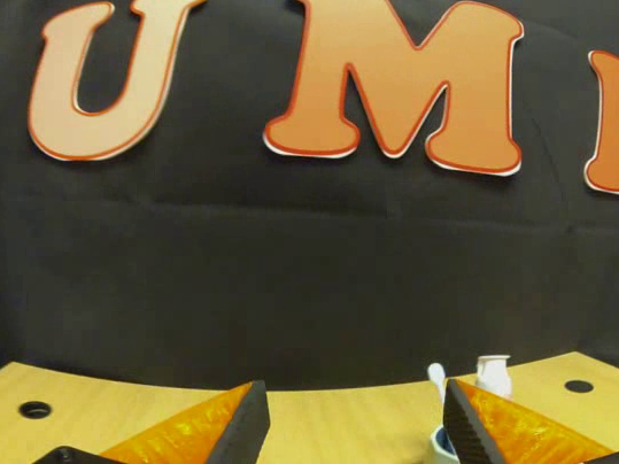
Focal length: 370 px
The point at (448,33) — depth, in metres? 0.484
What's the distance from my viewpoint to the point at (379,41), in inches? 18.9
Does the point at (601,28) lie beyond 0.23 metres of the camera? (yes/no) Yes.
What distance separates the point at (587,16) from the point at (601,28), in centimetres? 4.7
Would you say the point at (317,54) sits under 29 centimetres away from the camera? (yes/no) No.
